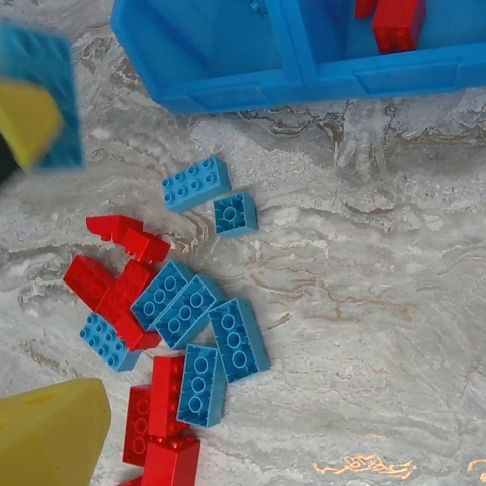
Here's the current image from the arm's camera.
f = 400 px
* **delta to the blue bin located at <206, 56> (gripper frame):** left by 9.5 centimetres, up by 7.4 centimetres and forward by 38.1 centimetres
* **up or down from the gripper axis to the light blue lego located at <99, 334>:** down
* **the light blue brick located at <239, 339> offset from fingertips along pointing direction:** 19.9 centimetres
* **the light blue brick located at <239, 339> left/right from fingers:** left by 5.0 centimetres
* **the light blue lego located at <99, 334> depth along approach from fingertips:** 24.2 centimetres
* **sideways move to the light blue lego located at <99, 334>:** left by 19.5 centimetres
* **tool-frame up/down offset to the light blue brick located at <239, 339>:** down by 14.4 centimetres
